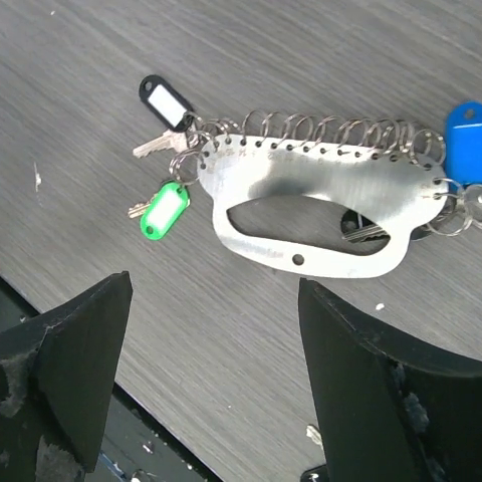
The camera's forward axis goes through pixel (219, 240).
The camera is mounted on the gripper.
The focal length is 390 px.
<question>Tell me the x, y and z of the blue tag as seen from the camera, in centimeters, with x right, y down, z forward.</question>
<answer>[13.5, -6.2, 21.0]</answer>
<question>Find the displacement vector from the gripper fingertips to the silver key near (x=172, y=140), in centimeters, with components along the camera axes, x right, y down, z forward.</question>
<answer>[-3.0, -8.8, 12.5]</answer>
